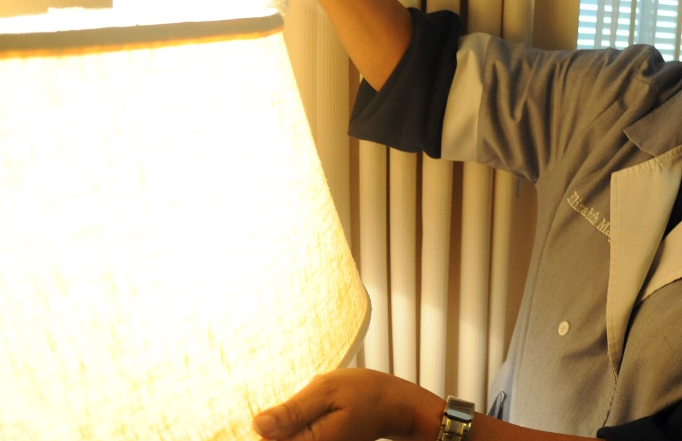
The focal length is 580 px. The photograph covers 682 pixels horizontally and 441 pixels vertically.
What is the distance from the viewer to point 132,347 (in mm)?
406

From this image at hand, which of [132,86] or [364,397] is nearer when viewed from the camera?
[132,86]

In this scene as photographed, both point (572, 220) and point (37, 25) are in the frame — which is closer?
point (37, 25)

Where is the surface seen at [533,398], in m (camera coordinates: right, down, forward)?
(0.33, 0.30, 0.97)

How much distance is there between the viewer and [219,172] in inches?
16.8

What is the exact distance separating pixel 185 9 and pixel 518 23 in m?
0.60

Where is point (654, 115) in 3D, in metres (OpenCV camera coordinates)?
(0.51, -0.17, 0.88)

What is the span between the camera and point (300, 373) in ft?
1.63

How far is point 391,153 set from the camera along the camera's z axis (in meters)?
1.05

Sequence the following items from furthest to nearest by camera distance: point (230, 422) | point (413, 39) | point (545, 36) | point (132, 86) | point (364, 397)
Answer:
1. point (545, 36)
2. point (413, 39)
3. point (364, 397)
4. point (230, 422)
5. point (132, 86)

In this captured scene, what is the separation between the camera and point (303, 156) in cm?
50

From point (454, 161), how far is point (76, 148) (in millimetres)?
811

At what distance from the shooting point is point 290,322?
0.48 metres

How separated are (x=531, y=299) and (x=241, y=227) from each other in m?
0.72

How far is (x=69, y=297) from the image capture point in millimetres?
386

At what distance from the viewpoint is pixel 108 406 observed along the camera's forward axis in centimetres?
41

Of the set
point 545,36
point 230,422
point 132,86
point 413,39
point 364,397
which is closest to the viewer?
point 132,86

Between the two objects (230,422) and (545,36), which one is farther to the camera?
(545,36)

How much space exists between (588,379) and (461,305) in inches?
11.9

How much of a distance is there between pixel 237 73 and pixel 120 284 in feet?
0.53

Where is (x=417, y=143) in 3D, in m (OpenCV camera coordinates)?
(0.13, -0.12, 0.92)

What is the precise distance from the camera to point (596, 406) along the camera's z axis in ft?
2.93

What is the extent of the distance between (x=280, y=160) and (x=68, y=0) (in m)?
0.56
